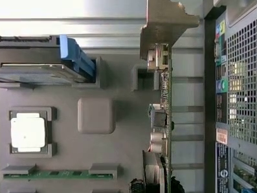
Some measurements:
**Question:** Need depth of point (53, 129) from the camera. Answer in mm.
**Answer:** 342 mm

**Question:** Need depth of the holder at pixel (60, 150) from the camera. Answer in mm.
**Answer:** 341 mm

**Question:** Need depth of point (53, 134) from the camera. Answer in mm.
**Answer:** 341 mm

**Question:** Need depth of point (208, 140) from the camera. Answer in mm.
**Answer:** 327 mm

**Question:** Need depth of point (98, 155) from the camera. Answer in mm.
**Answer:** 340 mm

